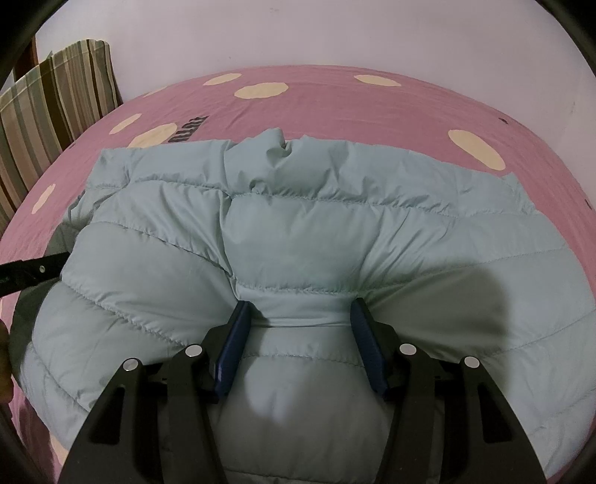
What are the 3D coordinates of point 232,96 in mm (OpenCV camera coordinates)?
(-128, -289, 348)

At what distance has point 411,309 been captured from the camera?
0.107 metres

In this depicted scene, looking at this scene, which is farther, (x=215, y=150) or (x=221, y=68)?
(x=221, y=68)

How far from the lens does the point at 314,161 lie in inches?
5.35

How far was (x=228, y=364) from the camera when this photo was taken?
0.075 m

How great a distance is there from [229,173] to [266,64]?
2.071ft

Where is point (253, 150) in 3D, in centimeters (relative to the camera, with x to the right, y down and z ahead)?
(-3.2, -6.8, 14.3)

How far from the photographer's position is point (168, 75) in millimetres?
557

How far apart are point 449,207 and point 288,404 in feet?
0.497

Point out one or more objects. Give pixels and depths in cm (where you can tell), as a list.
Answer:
- striped pillow [56, 101]
- pale wall [335, 34]
- pale blue quilted puffer jacket [298, 223]: 12.4 cm

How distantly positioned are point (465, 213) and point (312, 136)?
0.182 metres

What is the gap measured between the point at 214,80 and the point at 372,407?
2.324ft

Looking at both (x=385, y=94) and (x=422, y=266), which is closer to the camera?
(x=422, y=266)

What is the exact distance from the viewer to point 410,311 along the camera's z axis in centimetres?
10.6

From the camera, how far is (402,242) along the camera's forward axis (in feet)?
0.394

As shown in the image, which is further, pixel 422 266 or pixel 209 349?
pixel 422 266

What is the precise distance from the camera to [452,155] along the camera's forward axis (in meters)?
0.217

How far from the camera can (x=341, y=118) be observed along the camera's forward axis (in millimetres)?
265
